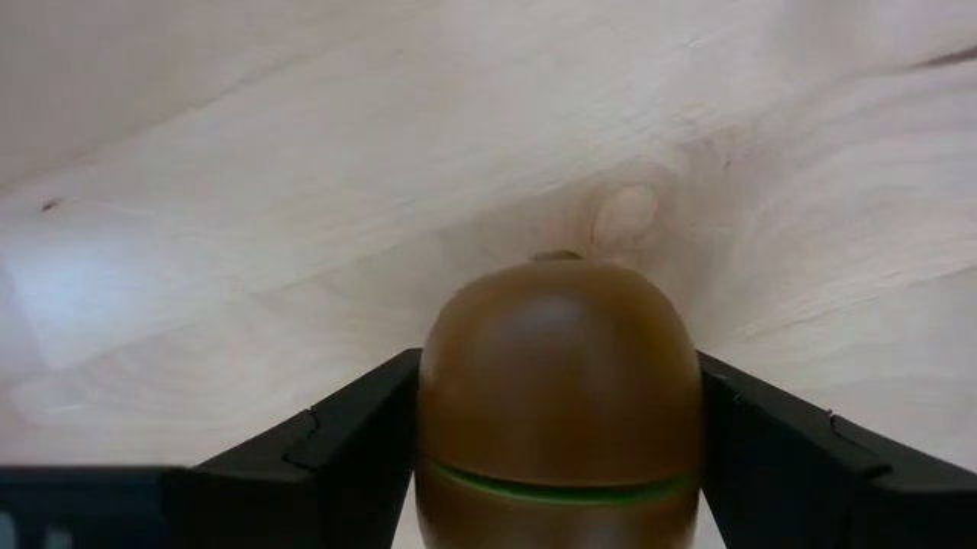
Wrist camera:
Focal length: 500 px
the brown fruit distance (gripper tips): 3.4 cm
